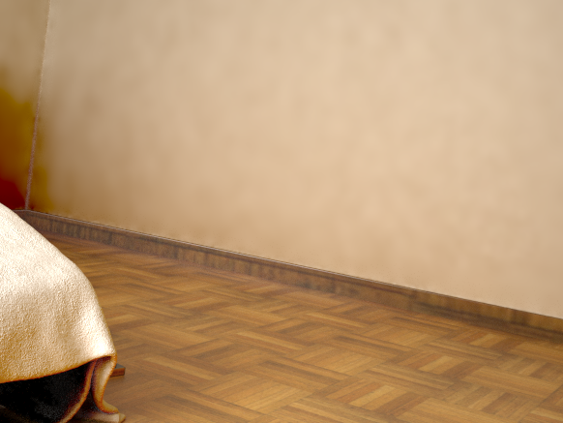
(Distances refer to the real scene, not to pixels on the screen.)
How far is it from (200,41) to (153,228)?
1049 millimetres

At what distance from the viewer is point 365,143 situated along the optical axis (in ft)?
13.2

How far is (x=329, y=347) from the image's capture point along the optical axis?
314 cm

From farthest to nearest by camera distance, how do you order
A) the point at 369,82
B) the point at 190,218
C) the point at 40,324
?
the point at 190,218 > the point at 369,82 > the point at 40,324

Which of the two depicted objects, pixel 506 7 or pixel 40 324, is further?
pixel 506 7

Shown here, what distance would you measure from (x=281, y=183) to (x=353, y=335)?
1117 mm

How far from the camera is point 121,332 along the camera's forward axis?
3011 millimetres

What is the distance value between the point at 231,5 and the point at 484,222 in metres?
1.70

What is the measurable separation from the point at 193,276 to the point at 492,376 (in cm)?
163

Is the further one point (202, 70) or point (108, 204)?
point (108, 204)

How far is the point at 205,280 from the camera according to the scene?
4105 mm

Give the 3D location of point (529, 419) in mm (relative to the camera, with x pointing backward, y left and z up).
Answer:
(-2592, -703, -580)

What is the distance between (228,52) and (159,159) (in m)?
0.71

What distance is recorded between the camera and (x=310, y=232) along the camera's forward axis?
419 cm

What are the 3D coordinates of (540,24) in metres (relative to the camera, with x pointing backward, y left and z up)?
(-3.59, -1.10, 0.79)

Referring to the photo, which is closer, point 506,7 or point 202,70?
point 506,7

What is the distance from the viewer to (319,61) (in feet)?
13.5

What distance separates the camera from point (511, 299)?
3.72m

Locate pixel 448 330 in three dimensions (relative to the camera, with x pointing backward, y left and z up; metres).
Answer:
(-3.62, -0.67, -0.47)

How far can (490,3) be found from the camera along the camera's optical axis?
12.1 ft

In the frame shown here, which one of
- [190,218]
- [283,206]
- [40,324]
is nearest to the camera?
[40,324]

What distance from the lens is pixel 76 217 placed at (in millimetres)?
4963

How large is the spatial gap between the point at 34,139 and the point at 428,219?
2524mm
